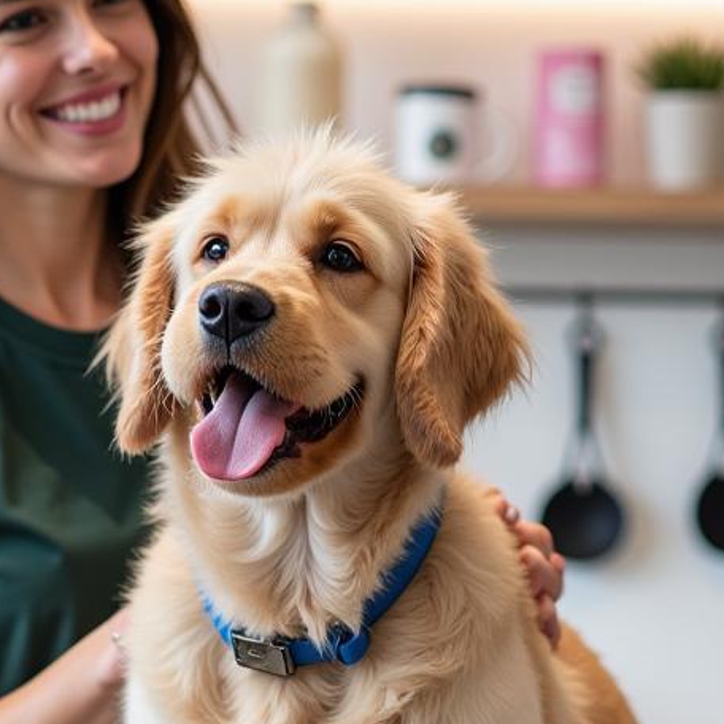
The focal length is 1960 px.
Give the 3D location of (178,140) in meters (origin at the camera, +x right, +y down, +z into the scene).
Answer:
(-0.17, -0.20, 1.81)

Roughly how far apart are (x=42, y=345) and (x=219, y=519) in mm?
451

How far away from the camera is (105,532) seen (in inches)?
64.2

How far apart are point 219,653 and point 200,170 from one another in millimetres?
637

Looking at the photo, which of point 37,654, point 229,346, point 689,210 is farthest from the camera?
point 689,210

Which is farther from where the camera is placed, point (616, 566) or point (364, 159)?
point (616, 566)

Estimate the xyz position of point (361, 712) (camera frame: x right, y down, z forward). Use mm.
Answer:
(0, 218, 1211)

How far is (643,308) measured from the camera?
3.23 m

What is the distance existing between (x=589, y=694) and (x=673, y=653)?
1809 mm

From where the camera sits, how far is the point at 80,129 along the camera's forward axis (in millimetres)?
1643

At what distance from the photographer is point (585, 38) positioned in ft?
10.7

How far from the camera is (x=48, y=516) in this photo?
1.62m

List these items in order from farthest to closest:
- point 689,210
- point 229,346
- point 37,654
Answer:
point 689,210 → point 37,654 → point 229,346

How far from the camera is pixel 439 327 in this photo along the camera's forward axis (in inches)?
51.8

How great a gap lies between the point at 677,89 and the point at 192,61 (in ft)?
4.51

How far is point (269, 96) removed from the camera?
2.94 meters

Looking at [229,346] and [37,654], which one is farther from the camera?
[37,654]

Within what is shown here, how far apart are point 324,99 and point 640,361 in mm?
710

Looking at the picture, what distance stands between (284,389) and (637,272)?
2072 millimetres

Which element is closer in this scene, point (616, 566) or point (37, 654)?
point (37, 654)

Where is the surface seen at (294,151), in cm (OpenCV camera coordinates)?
(-5, -14, 135)

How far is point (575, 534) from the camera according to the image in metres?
3.17

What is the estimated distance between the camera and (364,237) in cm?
132
